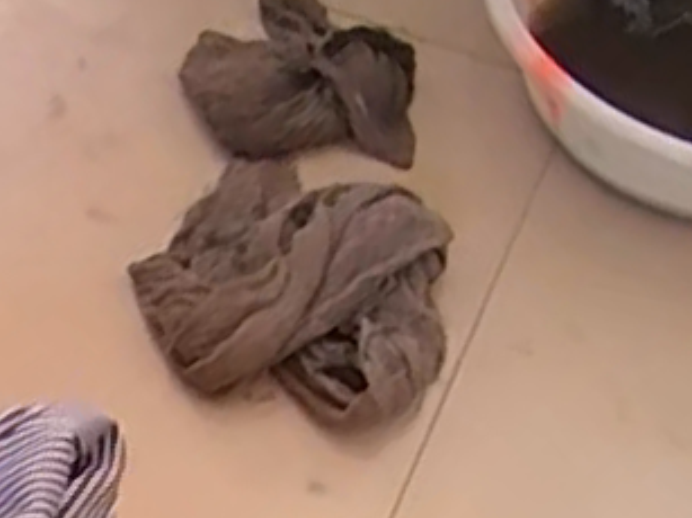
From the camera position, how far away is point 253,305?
733 millimetres

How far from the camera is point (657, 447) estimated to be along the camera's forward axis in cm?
72.7

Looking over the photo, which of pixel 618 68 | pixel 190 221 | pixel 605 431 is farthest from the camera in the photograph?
pixel 618 68

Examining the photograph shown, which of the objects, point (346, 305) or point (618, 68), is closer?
point (346, 305)

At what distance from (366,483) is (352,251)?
0.445 ft

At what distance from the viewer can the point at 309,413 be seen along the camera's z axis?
0.740 metres

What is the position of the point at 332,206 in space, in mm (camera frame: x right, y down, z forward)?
(-8, -33, 781)

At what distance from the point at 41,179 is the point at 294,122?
0.562ft

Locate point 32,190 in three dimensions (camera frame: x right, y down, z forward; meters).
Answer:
(-0.206, -0.045, 0.851)

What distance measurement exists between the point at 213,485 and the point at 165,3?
386 mm

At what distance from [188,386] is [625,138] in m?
0.302

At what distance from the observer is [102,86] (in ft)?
2.896

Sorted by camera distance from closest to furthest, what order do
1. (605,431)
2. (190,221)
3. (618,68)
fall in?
(605,431) < (190,221) < (618,68)

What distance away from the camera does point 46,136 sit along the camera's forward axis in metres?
0.872

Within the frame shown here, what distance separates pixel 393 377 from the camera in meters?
0.725

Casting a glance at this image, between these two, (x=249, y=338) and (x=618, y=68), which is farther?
(x=618, y=68)

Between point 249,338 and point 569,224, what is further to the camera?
point 569,224

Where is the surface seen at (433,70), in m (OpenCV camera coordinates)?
(0.066, -0.141, 0.947)

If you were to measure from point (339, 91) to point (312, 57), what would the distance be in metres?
0.041

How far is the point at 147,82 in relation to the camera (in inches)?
34.82

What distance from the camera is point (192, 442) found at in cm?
75.4

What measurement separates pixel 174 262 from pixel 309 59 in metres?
0.192

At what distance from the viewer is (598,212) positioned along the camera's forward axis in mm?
876
